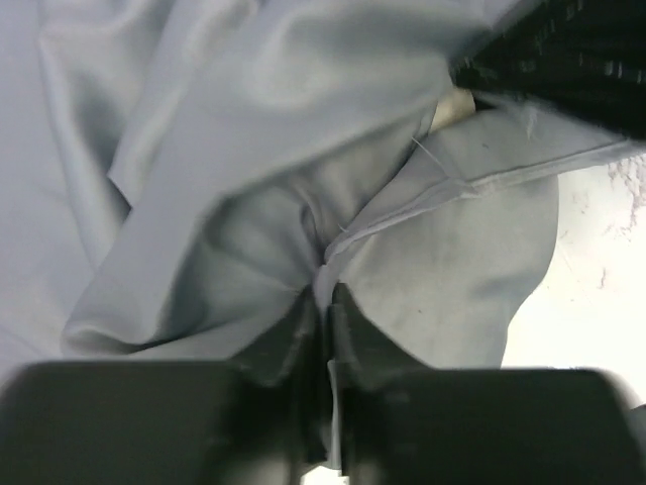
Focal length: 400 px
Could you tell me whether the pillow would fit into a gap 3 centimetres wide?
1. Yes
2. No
1. Yes
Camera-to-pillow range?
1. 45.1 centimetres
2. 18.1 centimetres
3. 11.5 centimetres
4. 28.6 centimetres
2. 18.1 centimetres
